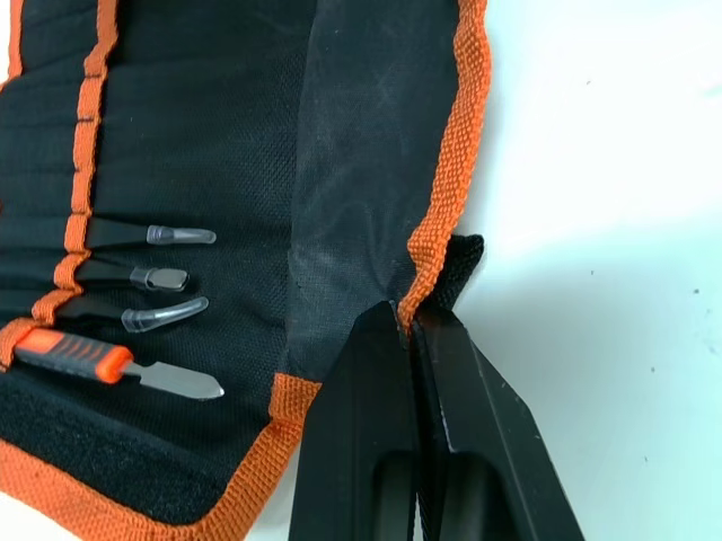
Operator: Need depth of the point at [278, 40] from the camera. Measure in inches. Reply in plain English.
Robot: Its depth is about 5.2 in.
Operator: Need depth of the point at [612, 336] from the camera. Measure in inches. Reply in plain English.
Robot: Its depth is about 3.4 in.
Operator: Need depth of the point at [63, 444] from the camera. Measure in inches. Reply in plain English.
Robot: Its depth is about 4.5 in.
Operator: Need depth of the point at [283, 362] from the camera. Measure in inches. Reply in plain English.
Robot: Its depth is about 4.4 in.
Operator: Need depth of the point at [451, 179] from the camera. Measure in inches. Reply in plain English.
Robot: Its depth is about 3.7 in.
Operator: Need depth of the point at [569, 126] from the camera. Measure in inches. Reply in plain English.
Robot: Its depth is about 3.7 in.
Operator: What is the distance between the camera and the point at [149, 479]? Measure in inches. Reply in plain English.
Robot: 4.1 in.
Operator: Distance, the point at [451, 179] to the point at [612, 336]? Measure in inches. Reply in plain English.
Robot: Best guess: 1.8 in.
